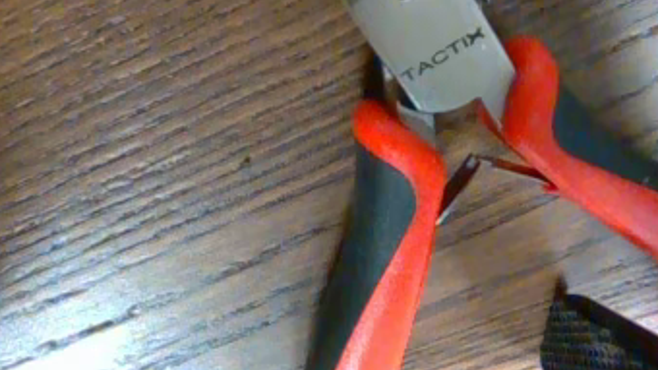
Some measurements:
Camera view: the handle at (372, 295) left or right of the gripper? -> right
Need the vertical delta between the gripper's pointing axis and the handle at (372, 295) in tool coordinates. Measure in meters. -> 0.014 m up
